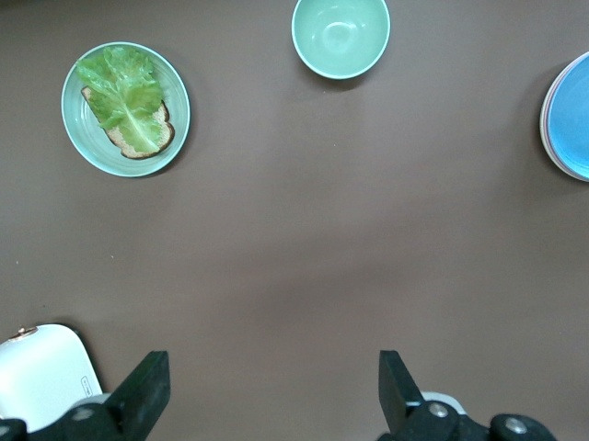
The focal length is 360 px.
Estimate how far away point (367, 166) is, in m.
0.566
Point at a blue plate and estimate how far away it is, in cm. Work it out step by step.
Location: (567, 114)
Edge pixels: (566, 67), (566, 168)
Span in the image = 168 − 67 = 101 px
Physical span ≈ 14.5 cm
Depth = focal length × physical span ÷ span in the image = 360 × 14.5 ÷ 101 = 51.7 cm
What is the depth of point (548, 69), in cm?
53.4
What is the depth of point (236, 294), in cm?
60.8
